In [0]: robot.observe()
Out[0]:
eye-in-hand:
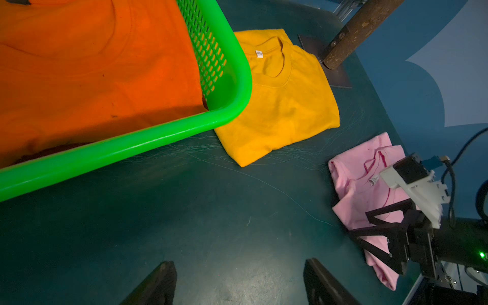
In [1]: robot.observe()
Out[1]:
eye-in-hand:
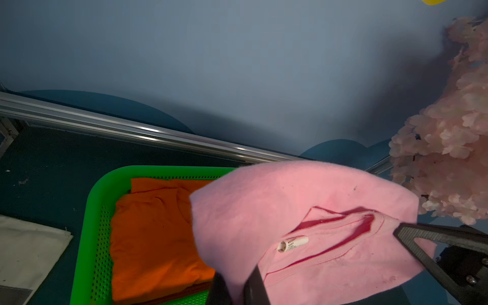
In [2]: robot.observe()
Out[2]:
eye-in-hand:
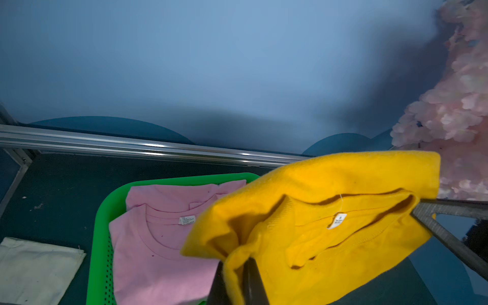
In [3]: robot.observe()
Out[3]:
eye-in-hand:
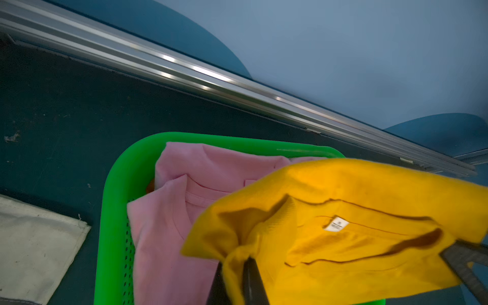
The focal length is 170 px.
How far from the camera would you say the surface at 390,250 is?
That's 17.3 cm.

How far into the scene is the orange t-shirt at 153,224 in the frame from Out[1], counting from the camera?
About 34.1 cm from the camera.

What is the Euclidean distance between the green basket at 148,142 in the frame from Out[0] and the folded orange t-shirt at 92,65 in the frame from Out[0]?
It comes to 14.2 cm.

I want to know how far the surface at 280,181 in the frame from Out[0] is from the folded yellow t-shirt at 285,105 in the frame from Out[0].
That's roughly 13.0 cm.

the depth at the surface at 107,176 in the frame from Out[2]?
About 41.5 cm from the camera.

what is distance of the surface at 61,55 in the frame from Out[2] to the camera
28.1 cm from the camera.

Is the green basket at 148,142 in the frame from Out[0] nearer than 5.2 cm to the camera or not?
Nope

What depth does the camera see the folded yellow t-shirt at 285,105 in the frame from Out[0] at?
31.0 cm or so.

